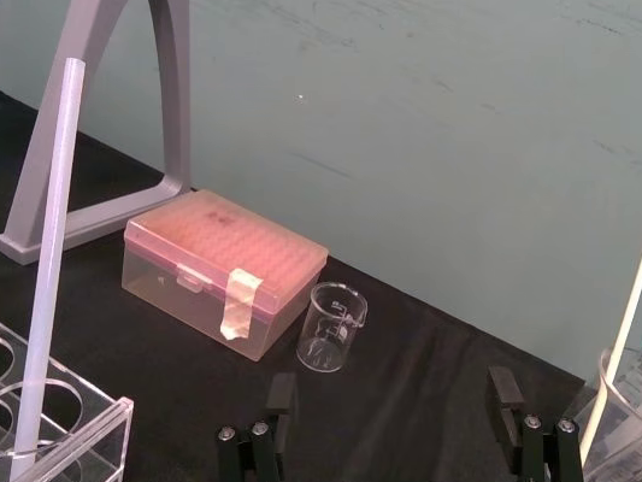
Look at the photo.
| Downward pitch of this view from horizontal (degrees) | 29° |
